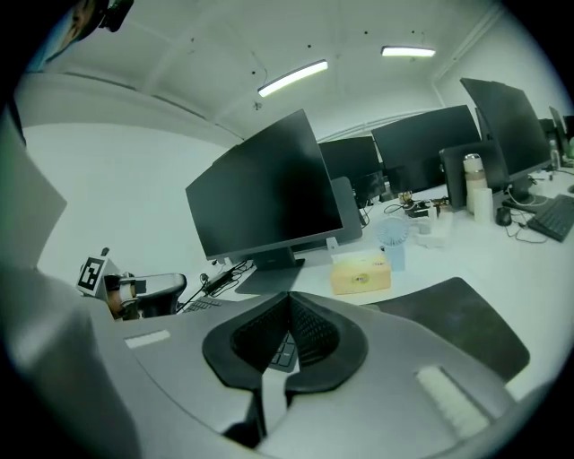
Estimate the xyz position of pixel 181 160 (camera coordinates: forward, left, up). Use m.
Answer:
(1.527, 1.520, 0.936)

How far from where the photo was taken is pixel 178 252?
4.156 ft

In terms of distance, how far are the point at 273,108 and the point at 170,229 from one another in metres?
3.097

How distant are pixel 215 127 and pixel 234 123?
513 mm

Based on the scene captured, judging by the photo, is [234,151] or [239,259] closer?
[234,151]

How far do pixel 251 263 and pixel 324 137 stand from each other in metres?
2.995

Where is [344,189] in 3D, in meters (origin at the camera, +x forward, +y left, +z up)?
(0.434, -0.193, 0.126)

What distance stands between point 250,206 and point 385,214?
27.20 inches

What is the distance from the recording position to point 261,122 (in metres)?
2.788

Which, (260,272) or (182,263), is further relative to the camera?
(182,263)

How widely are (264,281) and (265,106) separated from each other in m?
3.454

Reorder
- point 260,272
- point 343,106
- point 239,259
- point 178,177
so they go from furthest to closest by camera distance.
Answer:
point 343,106 → point 178,177 → point 239,259 → point 260,272

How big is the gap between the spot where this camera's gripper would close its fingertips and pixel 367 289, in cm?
22.3

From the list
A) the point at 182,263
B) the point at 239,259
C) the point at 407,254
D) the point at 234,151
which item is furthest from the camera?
the point at 182,263

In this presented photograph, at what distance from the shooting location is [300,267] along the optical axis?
1.412 feet

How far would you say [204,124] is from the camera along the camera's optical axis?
2.040 metres

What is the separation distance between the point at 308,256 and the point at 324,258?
0.071 meters

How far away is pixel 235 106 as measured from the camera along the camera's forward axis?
2.161 meters

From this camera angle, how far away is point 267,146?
31.1 cm

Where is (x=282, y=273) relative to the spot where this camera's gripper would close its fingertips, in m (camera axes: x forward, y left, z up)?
(0.317, 0.010, -0.100)

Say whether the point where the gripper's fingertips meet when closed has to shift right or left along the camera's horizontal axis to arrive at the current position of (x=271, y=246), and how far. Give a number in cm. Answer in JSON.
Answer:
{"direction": "left", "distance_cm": 3.9}

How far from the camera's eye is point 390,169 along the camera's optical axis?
0.560 meters

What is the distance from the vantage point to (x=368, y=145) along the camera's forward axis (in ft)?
2.112

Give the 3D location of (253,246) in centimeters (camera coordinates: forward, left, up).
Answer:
(38.9, 10.3, -5.8)

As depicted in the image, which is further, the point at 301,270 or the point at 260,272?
the point at 260,272

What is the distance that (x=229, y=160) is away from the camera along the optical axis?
35.9 cm

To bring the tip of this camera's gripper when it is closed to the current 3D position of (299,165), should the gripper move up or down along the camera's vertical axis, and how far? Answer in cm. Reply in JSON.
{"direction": "up", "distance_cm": 19.4}
